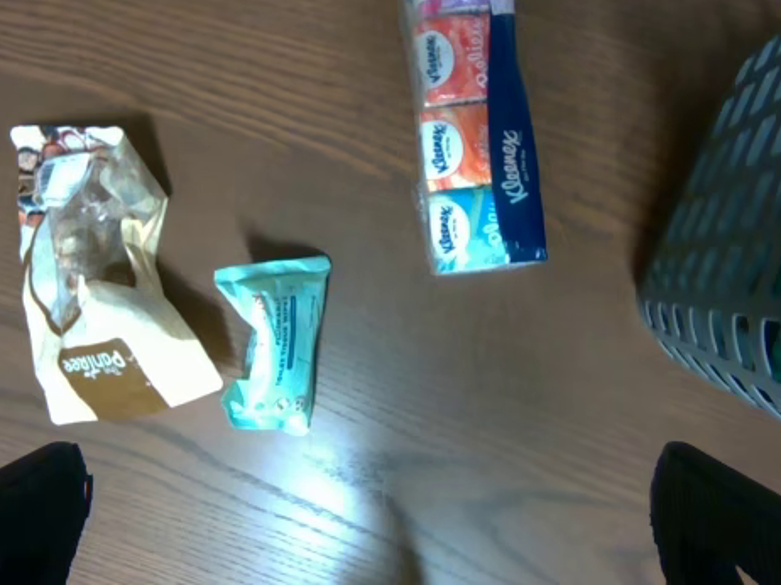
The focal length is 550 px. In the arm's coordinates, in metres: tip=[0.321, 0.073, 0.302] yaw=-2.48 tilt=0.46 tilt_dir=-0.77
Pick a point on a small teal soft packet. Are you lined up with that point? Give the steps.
Small teal soft packet: at (273, 289)
Spot straight below the gripper: (372, 326)
Offset right in the picture ~ -0.066 m
Offset up in the picture ~ 0.028 m
Picture right, in the arm's axes = (cos(yaw), sin(yaw)) = (cos(-2.48), sin(-2.48)) = (-0.789, -0.614)
Picture up, in the arm's axes = (-sin(yaw), cos(yaw)) = (0.614, -0.789)
Move = offset right * picture right + offset up * picture up = -0.066 * (-0.789, -0.614) + 0.028 * (0.614, -0.789) = (0.069, 0.018) m
Target = tip + move = (0.321, 0.073) + (0.069, 0.018) = (0.390, 0.091) m
Length of the move = sqrt(0.069**2 + 0.018**2) = 0.071 m
Lined up (within 0.02 m)? 0.071 >= 0.02, so no
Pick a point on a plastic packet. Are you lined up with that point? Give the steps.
Plastic packet: at (480, 202)
Spot straight below the gripper: (372, 326)
Offset right in the picture ~ 0.069 m
Offset up in the picture ~ 0.085 m
Picture right, in the arm's axes = (cos(yaw), sin(yaw)) = (cos(-2.48), sin(-2.48)) = (-0.789, -0.614)
Picture up, in the arm's axes = (-sin(yaw), cos(yaw)) = (0.614, -0.789)
Move = offset right * picture right + offset up * picture up = 0.069 * (-0.789, -0.614) + 0.085 * (0.614, -0.789) = (-0.002, -0.109) m
Target = tip + move = (0.321, 0.073) + (-0.002, -0.109) = (0.319, -0.036) m
Length of the move = sqrt((-0.002)**2 + (-0.109)**2) = 0.109 m
Lined up (within 0.02 m)? 0.109 >= 0.02, so no
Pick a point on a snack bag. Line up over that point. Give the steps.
Snack bag: at (124, 364)
Spot straight below the gripper: (372, 326)
Offset right in the picture ~ -0.171 m
Offset up in the picture ~ -0.026 m
Picture right, in the arm's axes = (cos(yaw), sin(yaw)) = (cos(-2.48), sin(-2.48)) = (-0.789, -0.614)
Picture up, in the arm's axes = (-sin(yaw), cos(yaw)) = (0.614, -0.789)
Move = offset right * picture right + offset up * picture up = -0.171 * (-0.789, -0.614) + (-0.026) * (0.614, -0.789) = (0.119, 0.126) m
Target = tip + move = (0.321, 0.073) + (0.119, 0.126) = (0.440, 0.199) m
Length of the move = sqrt(0.119**2 + 0.126**2) = 0.173 m
Lined up before moving (within 0.02 m)? 0.173 >= 0.02, so no
